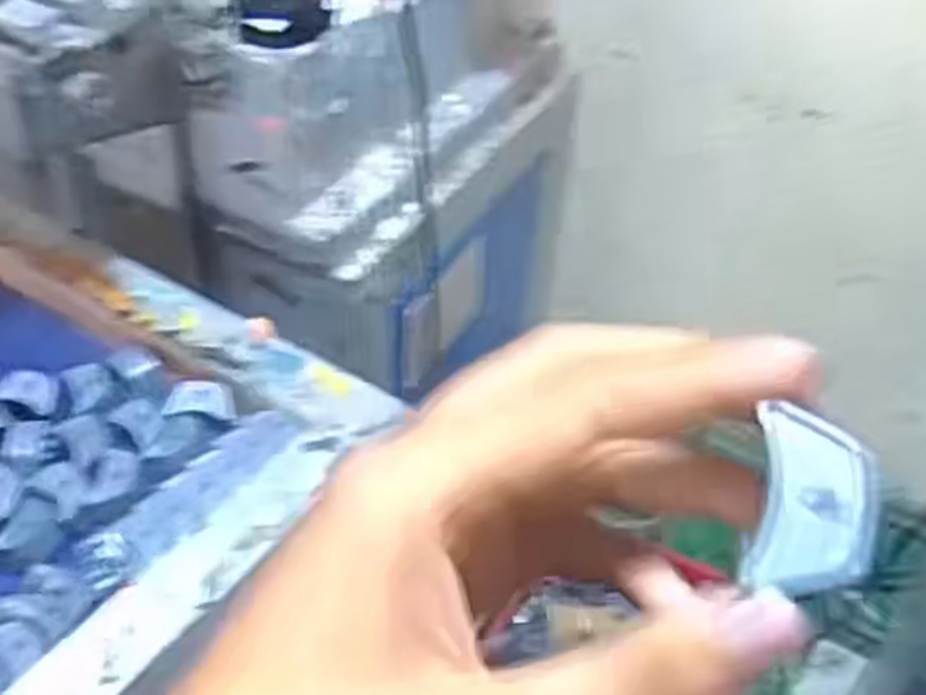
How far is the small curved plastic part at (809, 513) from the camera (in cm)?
21.5
